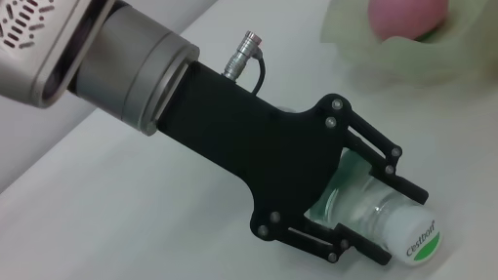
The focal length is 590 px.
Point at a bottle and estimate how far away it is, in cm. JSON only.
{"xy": [356, 202], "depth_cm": 33.6}
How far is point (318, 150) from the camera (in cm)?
30.1
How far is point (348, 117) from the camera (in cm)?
30.2
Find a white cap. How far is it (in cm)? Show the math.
Position in the image: (411, 231)
Edge pixels: (389, 248), (436, 221)
Apparent size = √((436 − 389)² + (248 − 221)²) = 54 px
Physical size ≈ 3.0 cm
Depth = focal length × physical size / apparent size = 590 × 3.0 / 54 = 32.8 cm
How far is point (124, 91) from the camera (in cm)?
27.7
